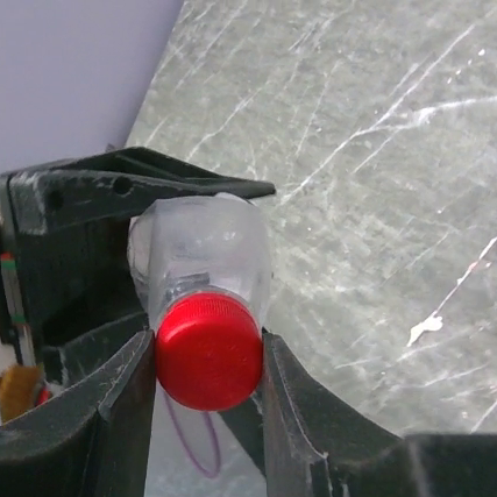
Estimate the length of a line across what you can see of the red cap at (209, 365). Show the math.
Real size ≈ 3.2 cm
Edges: (209, 293), (209, 410)
Size in the image = 410 − 293 = 117 px
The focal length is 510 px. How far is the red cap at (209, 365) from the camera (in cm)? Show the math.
Distance from the camera = focal length × real size / size in the image = 510 × 3.2 / 117 = 13.9 cm
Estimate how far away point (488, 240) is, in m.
0.391
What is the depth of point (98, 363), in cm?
21.6
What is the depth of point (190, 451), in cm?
62.7
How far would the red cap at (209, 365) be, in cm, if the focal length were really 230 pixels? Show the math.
Distance from the camera = focal length × real size / size in the image = 230 × 3.2 / 117 = 6.3 cm
